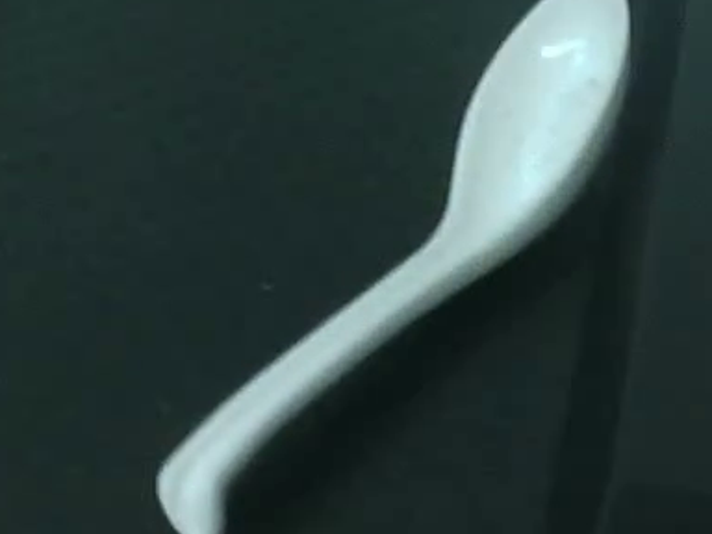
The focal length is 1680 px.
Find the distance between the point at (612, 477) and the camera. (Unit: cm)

Approximately 27.0 cm.

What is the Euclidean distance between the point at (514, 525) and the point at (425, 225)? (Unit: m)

Approximately 0.088 m.

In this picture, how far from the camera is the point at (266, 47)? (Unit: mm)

Approximately 426 mm.

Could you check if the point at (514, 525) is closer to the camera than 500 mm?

Yes.

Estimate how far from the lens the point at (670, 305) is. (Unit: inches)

Approximately 11.8 in.

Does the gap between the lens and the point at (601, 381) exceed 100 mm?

Yes.

